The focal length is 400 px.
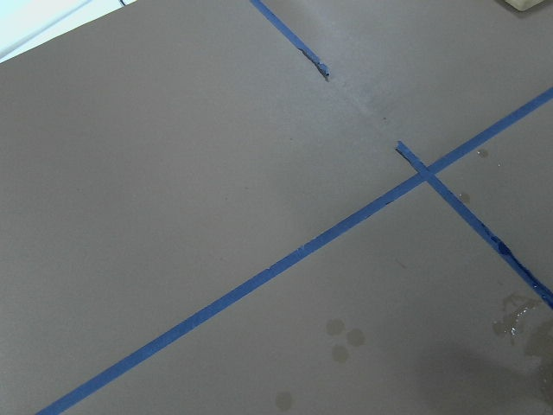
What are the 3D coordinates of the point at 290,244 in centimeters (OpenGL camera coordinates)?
(1.2, -3.0, -34.7)

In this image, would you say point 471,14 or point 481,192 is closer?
point 481,192

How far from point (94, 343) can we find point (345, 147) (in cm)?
27.8

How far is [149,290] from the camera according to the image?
13.32 inches

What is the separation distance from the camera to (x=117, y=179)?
1.284 feet

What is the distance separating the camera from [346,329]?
12.27 inches

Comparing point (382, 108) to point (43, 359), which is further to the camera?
point (382, 108)

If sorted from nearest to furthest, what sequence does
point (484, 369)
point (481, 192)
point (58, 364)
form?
point (484, 369)
point (58, 364)
point (481, 192)

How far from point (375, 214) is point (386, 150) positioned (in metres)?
0.070

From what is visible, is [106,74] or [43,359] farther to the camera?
[106,74]

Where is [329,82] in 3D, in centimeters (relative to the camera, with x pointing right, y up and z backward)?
(5.6, 13.5, -42.7)

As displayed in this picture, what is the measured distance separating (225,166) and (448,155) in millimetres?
210

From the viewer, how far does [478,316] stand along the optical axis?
30.9 centimetres

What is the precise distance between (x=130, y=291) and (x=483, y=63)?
0.416 metres

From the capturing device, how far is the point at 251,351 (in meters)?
0.310

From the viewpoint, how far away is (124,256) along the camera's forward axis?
354mm

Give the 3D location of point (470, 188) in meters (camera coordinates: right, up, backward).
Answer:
(0.173, 0.019, -0.359)

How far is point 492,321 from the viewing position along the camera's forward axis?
30.7 centimetres

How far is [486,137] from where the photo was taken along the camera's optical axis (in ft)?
1.252

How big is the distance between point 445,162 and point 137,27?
39.0 cm

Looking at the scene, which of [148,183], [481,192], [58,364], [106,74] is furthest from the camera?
[106,74]

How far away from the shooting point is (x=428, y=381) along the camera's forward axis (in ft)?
0.955

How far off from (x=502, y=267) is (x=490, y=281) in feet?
0.054
